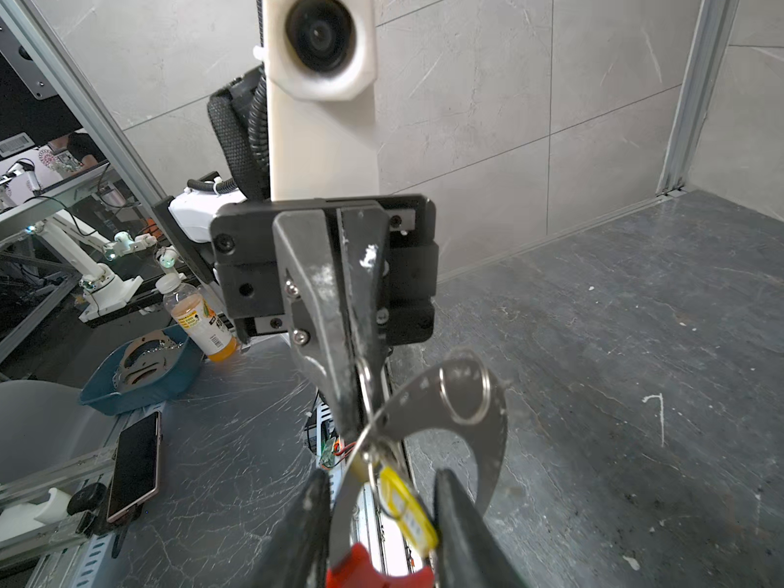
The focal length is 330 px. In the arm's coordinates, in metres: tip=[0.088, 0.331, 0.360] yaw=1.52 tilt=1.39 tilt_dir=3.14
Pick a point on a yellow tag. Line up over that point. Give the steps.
Yellow tag: at (421, 540)
Spot straight below the gripper: (378, 482)
Error right in the picture ≈ 0.013 m
Error up in the picture ≈ -0.017 m
Picture right, in the arm's axes = (cos(yaw), sin(yaw)) = (cos(1.52), sin(1.52)) = (0.051, 0.999)
Picture up, in the arm's axes = (-sin(yaw), cos(yaw)) = (-0.999, 0.051)
Move = error right × picture right + error up × picture up = 0.013 × (0.051, 0.999) + (-0.017) × (-0.999, 0.051) = (0.018, 0.012) m
New position = tip + move = (0.088, 0.331) + (0.018, 0.012) = (0.106, 0.343) m
Length of the move = √(0.018² + 0.012²) = 0.022 m
Lined up already (within 0.02 m)? 0.022 ≥ 0.02, so no
